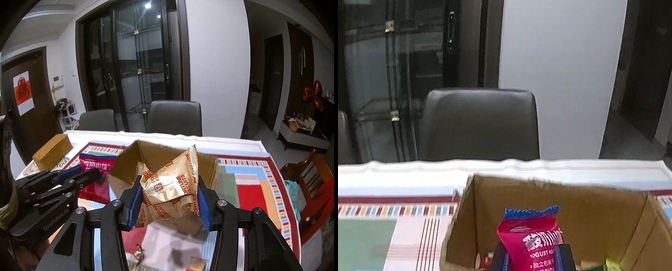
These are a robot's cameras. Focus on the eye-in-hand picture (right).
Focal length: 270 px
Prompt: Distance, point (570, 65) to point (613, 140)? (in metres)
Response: 1.59 meters

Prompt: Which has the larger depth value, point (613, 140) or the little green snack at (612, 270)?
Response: point (613, 140)

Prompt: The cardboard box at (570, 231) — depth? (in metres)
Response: 0.34 meters

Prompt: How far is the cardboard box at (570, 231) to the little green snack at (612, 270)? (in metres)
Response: 0.09 meters

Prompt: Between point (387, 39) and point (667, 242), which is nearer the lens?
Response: point (667, 242)

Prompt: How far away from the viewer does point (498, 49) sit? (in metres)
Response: 1.24 meters

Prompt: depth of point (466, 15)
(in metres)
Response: 1.25 meters

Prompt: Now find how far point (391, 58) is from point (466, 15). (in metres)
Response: 0.46 meters

